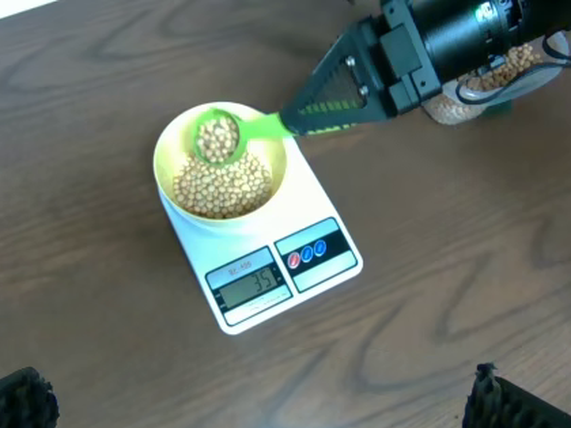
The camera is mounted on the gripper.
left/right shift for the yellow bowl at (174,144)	left: 0.08m
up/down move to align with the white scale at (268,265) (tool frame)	down: 0.13m
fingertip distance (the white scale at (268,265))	0.33m
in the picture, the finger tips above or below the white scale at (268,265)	below
